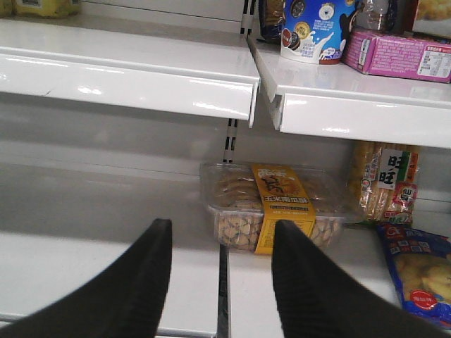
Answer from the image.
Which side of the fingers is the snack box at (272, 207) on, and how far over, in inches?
right by 2.7in
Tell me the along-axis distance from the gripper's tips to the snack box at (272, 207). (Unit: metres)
about 0.330m
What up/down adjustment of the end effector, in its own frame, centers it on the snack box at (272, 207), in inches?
down by 6.6in
